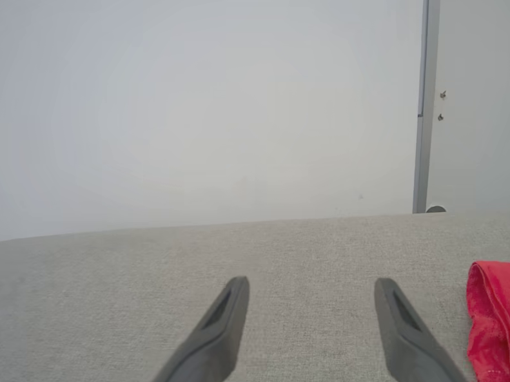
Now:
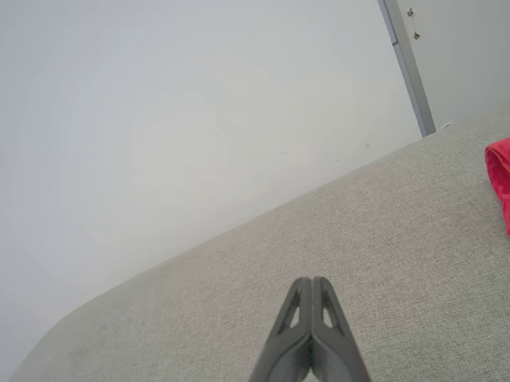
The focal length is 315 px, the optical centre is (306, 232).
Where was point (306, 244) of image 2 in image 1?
[270, 279]
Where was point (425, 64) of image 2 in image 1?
[437, 145]
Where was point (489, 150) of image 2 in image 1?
[476, 265]
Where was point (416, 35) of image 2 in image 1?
[440, 117]
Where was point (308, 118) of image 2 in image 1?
[315, 149]
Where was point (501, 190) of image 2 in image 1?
[473, 305]
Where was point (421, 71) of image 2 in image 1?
[431, 149]
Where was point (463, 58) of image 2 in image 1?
[471, 153]
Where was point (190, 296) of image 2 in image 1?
[130, 285]
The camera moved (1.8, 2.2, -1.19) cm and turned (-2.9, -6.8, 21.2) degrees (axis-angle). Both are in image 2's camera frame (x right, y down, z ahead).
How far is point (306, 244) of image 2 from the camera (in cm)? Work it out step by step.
In image 1: (270, 279)
Lens distortion: small
Corrected for the turn = (270, 279) rotated by (2.9, 6.8, -21.2) degrees = (323, 266)
Shift in y = 266 - 244 = 22 px
Pixels from centre = 266 - 232 = 34 px
Depth = (focal length * move down - pixels from centre * move ahead) / shift = (315 * 2.2 - 34 * (-1.19)) / 22 = (693 - (-40.46)) / 22 = 733.46 / 22 = 33.3 cm
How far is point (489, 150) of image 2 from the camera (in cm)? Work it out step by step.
In image 1: (476, 265)
Lens distortion: small
Corrected for the turn = (476, 265) rotated by (2.9, 6.8, -21.2) degrees = (525, 175)
Shift in x = 525 - 489 = 36 px
Pixels from centre = 525 - 306 = 219 px
Depth = (focal length * move right - pixels from centre * move ahead) / shift = (315 * 1.8 - 219 * (-1.19)) / 36 = (567 - (-260.61)) / 36 = 827.61 / 36 = 23.0 cm
